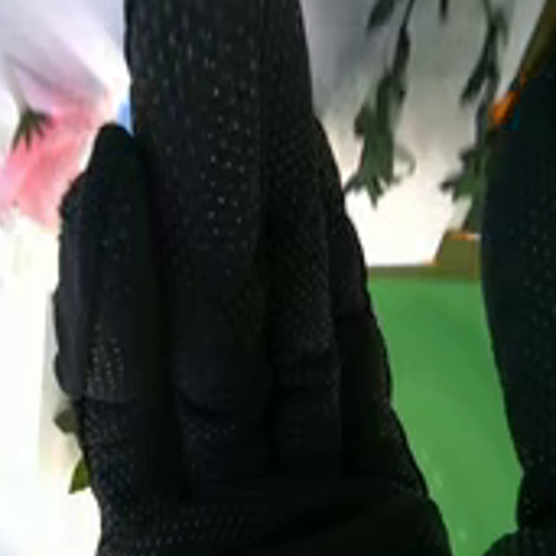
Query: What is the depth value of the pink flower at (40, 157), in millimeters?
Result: 140 millimeters
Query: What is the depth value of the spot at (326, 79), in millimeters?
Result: 132 millimeters
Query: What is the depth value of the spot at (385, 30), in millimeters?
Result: 113 millimeters
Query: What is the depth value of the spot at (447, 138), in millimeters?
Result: 155 millimeters
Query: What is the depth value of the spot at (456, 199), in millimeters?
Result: 203 millimeters
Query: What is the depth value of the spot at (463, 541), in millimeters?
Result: 1073 millimeters
